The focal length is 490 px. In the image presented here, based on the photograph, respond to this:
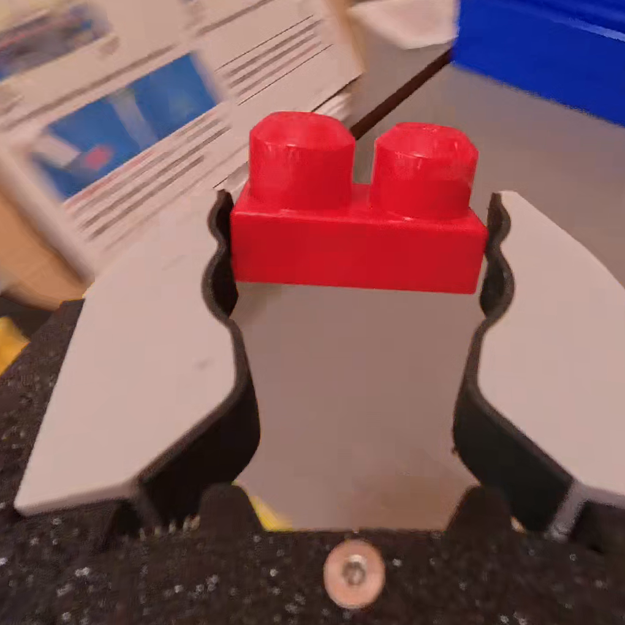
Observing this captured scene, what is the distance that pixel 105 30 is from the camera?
26.9 centimetres

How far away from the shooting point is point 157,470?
6.8 centimetres

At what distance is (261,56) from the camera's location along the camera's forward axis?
34.3 cm

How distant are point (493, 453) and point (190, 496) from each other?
0.043 metres

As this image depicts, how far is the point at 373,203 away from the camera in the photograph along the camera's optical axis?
12.3cm

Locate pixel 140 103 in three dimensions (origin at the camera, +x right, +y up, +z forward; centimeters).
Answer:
(-10.2, 12.8, 29.0)

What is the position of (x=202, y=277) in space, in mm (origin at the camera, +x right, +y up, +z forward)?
(-20, 8, 96)

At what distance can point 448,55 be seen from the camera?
2.164ft

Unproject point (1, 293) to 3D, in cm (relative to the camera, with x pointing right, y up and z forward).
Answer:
(-24.6, 2.2, 42.4)

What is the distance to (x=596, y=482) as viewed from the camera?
62 mm

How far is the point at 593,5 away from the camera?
614mm

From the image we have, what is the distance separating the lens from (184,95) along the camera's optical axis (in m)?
0.307

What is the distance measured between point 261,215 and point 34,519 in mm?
73

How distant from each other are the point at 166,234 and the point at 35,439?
0.048 m

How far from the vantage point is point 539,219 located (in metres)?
0.105
